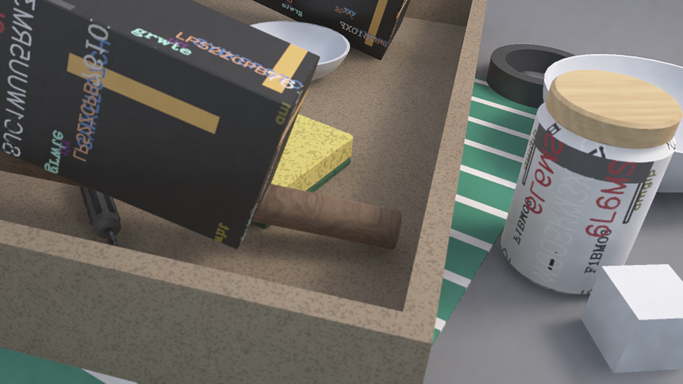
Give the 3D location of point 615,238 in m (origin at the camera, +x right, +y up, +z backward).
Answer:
(0.156, -0.027, -0.364)

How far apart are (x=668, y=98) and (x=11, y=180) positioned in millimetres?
418

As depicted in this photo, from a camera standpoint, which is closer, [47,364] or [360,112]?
[47,364]

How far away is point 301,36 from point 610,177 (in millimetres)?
390

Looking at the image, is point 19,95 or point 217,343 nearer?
point 217,343

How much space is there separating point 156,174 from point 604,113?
9.15 inches

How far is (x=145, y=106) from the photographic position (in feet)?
1.00

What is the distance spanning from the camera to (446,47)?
0.71 meters

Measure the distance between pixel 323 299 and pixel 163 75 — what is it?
127 mm

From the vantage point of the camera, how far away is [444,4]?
0.76 metres

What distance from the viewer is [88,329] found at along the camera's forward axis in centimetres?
29.8

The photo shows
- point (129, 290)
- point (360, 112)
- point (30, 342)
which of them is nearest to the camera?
point (129, 290)

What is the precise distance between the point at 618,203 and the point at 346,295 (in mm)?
159

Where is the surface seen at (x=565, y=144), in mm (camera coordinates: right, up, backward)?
(120, 26, -343)

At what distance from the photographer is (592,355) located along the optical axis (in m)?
0.35

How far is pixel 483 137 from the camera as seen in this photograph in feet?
1.79

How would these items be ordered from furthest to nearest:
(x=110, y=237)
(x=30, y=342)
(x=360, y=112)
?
(x=360, y=112) > (x=110, y=237) > (x=30, y=342)

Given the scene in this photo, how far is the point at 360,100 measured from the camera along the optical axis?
584mm

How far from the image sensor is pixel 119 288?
27.7cm

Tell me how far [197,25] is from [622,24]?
0.69 metres

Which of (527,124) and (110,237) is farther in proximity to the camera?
(527,124)

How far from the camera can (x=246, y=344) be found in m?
0.28

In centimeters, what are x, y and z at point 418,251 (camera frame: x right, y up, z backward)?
(3.6, -2.7, -29.8)
